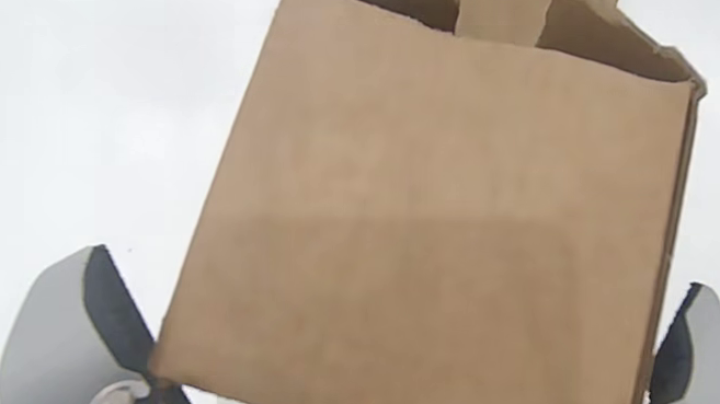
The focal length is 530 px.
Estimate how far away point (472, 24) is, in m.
0.18
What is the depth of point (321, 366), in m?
0.08
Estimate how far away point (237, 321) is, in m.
0.09
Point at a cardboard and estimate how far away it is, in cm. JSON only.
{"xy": [432, 242], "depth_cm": 8.8}
